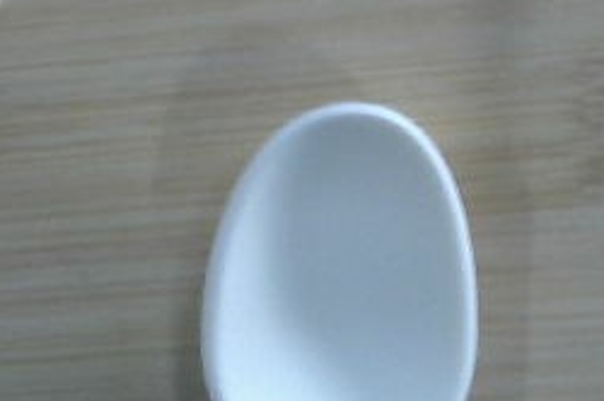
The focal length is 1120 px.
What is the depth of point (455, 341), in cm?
13.6
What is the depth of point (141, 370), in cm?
14.9
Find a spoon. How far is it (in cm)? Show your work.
Location: (341, 293)
Edge pixels: (204, 370), (472, 370)
Apparent size = 472 − 204 = 268 px
True size ≈ 3.2 cm
Depth = focal length × true size / apparent size = 1120 × 3.2 / 268 = 13.4 cm
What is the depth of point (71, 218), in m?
0.147
